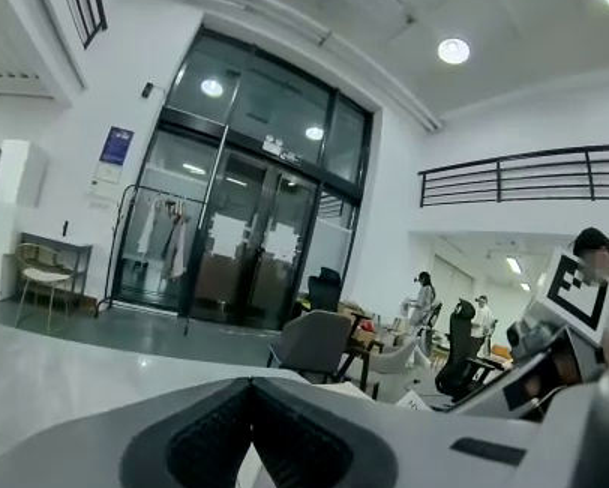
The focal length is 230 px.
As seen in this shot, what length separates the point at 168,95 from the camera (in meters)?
2.352

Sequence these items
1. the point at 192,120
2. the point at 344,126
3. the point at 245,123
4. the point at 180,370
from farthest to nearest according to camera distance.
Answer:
1. the point at 344,126
2. the point at 245,123
3. the point at 192,120
4. the point at 180,370

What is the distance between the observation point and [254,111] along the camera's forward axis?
3081 millimetres

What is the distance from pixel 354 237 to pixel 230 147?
2409 mm

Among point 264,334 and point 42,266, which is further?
point 264,334

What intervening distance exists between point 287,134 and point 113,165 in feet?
8.067

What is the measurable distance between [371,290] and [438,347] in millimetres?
2456

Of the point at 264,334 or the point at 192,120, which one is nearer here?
the point at 192,120

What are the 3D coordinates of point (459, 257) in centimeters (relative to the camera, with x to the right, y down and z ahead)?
(378.0, 25.3, 526.2)

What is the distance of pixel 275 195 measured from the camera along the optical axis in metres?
3.222

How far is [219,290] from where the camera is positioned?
9.255 ft

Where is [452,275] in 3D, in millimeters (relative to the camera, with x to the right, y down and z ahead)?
(3679, 696, 5380)

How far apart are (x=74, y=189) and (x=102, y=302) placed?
130.4cm

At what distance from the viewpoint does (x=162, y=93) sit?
2.134 m

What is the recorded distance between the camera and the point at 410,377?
2.748 meters

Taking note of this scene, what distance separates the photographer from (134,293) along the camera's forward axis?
2234 millimetres

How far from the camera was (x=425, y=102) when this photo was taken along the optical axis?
4.068 m

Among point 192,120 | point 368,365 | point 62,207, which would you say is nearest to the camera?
point 368,365

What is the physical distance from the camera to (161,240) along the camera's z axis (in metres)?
2.393

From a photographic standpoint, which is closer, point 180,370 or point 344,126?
point 180,370

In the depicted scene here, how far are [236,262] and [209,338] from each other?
3.578 feet

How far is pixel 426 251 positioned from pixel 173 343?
4.823 meters

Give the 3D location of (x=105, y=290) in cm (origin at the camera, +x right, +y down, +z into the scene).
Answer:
(-213.1, 47.5, 183.6)
